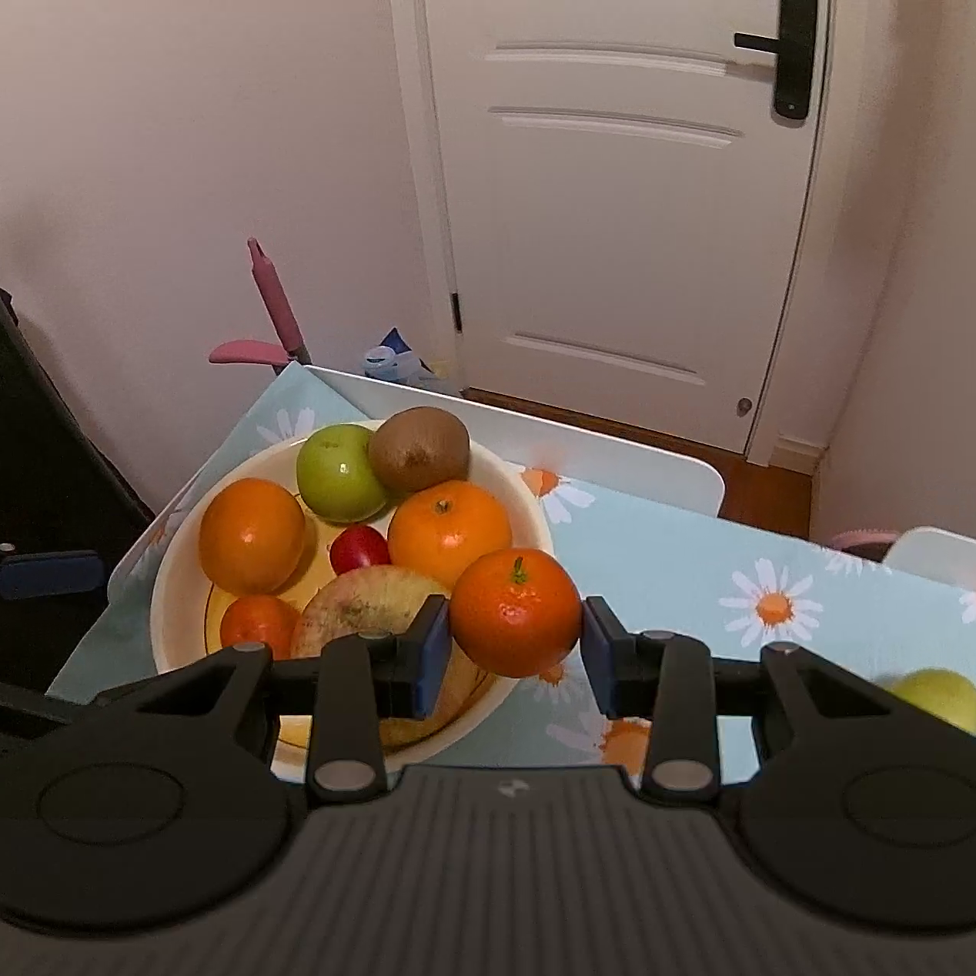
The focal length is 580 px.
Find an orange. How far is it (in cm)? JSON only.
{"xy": [513, 613], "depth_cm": 12.8}
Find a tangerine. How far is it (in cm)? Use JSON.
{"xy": [253, 529], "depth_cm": 25.1}
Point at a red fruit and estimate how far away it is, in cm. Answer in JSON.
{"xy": [359, 546], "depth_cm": 26.6}
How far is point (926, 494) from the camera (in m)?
0.585
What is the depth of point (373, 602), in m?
0.203
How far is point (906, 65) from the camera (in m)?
0.592
